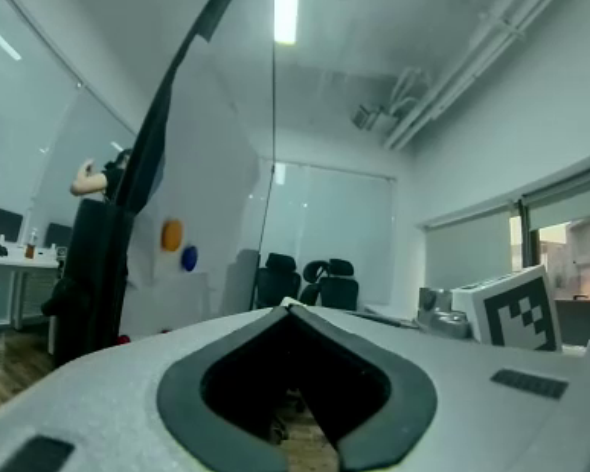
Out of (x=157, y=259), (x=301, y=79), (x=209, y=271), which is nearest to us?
(x=157, y=259)

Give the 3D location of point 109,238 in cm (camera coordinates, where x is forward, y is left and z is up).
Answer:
(10.8, 10.3, -0.5)

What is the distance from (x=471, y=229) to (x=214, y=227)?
2.510 m

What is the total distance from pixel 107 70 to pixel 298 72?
97.54 inches

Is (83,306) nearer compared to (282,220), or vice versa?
(83,306)

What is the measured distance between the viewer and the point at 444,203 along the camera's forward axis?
7.531 ft

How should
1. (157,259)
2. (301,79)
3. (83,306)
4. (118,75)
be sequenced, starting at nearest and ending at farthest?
(83,306), (157,259), (118,75), (301,79)

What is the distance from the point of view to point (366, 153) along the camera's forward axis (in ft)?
9.415

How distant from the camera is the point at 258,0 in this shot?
0.846 ft

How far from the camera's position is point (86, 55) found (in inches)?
50.82

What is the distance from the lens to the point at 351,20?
1751mm

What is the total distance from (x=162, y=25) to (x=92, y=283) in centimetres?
356.5

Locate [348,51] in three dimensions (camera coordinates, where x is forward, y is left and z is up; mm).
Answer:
(2170, -683, 2166)

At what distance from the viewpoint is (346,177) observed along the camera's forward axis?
2803 millimetres

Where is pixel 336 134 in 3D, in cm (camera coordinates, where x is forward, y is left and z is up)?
(287.0, -57.1, 134.4)

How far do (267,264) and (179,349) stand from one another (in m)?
2.349

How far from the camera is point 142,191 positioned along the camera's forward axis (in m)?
0.138

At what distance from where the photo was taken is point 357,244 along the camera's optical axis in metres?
2.707

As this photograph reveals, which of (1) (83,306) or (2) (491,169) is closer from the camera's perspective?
(1) (83,306)

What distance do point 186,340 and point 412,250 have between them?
120.28 inches

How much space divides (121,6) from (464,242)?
4.488m

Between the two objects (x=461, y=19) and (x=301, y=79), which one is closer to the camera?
(x=461, y=19)

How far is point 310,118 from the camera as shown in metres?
2.866
